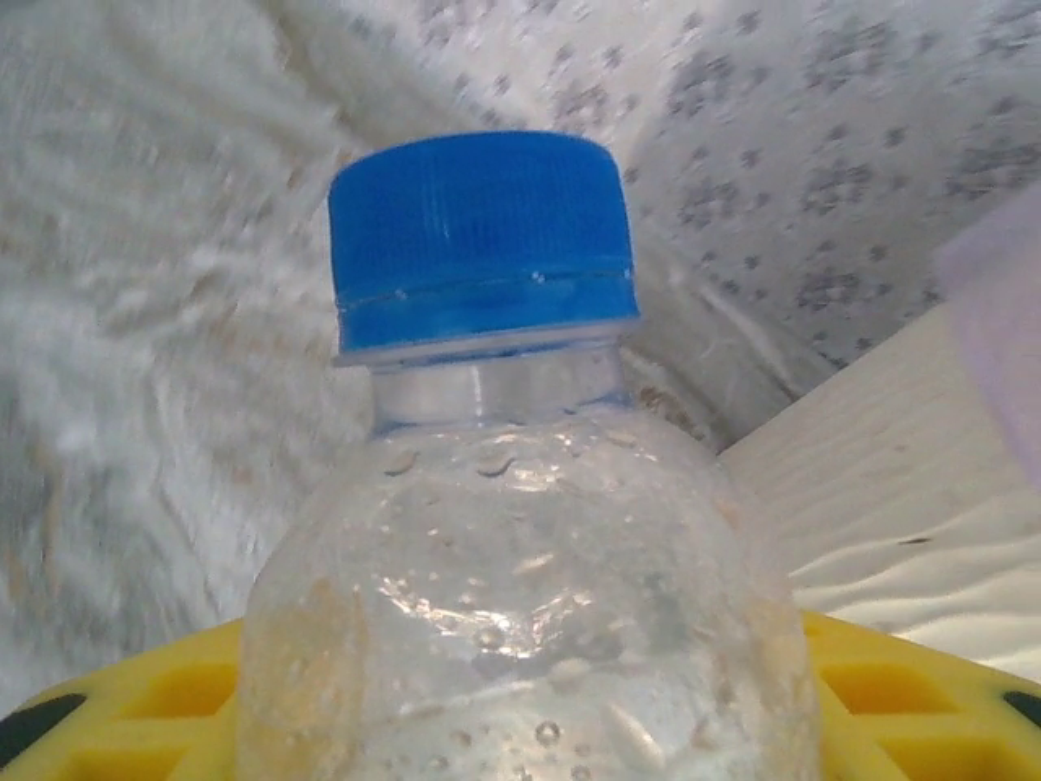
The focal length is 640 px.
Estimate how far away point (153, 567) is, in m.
0.252
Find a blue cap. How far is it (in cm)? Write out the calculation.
Location: (482, 235)
Edges: (466, 136), (490, 334)
Size in pixels = sqrt((490 - 466)^2 + (334 - 136)^2) = 199 px
Real size ≈ 2.4 cm
Distance = focal length * real size / size in pixels = 640 * 2.4 / 199 = 7.7 cm
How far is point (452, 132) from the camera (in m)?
0.441
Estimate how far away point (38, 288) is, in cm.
28.0
